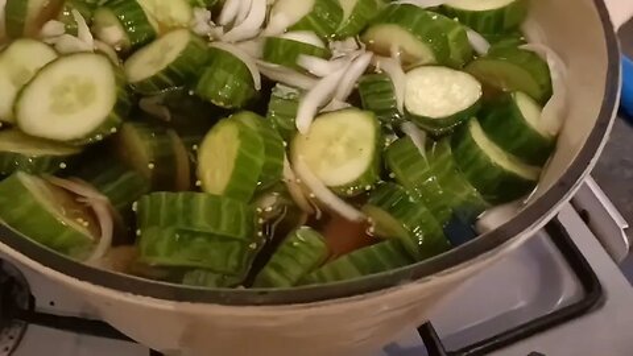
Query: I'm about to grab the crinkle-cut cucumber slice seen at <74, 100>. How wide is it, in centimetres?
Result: 4.7 centimeters
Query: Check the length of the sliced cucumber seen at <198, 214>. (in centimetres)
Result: 4.7 centimeters
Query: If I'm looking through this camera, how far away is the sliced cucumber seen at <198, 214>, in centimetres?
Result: 55.9 centimeters
